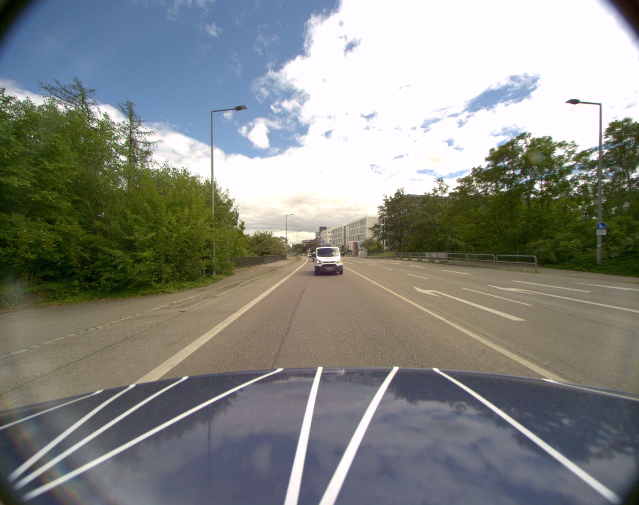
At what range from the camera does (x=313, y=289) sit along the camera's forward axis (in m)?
10.4

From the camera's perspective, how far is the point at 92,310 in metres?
7.96

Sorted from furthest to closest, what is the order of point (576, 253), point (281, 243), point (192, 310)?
point (281, 243), point (576, 253), point (192, 310)

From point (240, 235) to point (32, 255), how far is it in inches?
582

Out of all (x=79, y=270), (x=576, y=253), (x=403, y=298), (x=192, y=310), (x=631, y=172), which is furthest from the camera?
(x=631, y=172)

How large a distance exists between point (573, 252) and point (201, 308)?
69.4 feet

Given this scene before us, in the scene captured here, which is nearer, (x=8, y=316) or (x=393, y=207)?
(x=8, y=316)

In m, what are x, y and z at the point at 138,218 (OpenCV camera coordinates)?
(-8.03, -1.62, 9.90)

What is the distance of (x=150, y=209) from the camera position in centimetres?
1075

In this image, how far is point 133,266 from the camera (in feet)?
32.5

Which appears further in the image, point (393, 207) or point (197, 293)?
point (393, 207)

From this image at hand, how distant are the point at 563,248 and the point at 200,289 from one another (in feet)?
74.6

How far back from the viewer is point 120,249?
9.42m

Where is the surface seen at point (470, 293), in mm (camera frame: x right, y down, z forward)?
(5782, 1469, 8648)

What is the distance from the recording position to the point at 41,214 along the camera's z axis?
9.67m

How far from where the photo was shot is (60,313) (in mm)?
7674

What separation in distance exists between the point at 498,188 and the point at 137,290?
27612 millimetres

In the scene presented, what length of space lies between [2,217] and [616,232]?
30.6 m

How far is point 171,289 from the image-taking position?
408 inches

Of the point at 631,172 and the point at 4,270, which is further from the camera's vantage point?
the point at 631,172

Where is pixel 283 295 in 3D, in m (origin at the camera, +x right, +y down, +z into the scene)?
(-1.52, 1.64, 9.18)

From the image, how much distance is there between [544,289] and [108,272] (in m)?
17.9

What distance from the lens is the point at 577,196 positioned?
1889 cm
